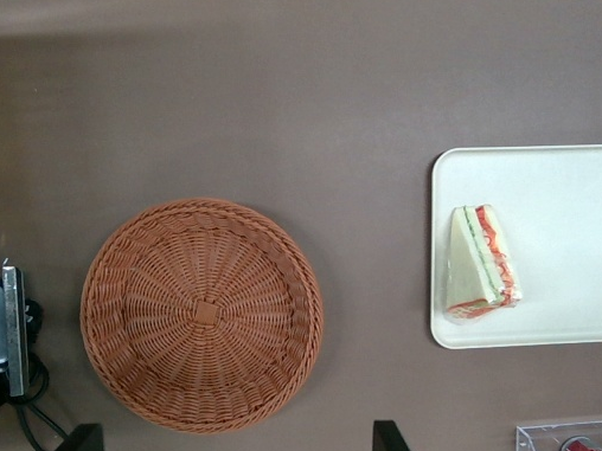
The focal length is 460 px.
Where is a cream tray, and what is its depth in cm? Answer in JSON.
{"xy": [582, 221], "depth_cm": 61.1}
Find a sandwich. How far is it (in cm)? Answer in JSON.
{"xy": [481, 265], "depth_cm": 54.2}
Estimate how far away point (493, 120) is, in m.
0.589
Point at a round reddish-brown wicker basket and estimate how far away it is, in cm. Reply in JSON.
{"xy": [203, 313], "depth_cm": 60.0}
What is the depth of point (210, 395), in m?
0.610
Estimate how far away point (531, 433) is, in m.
0.654
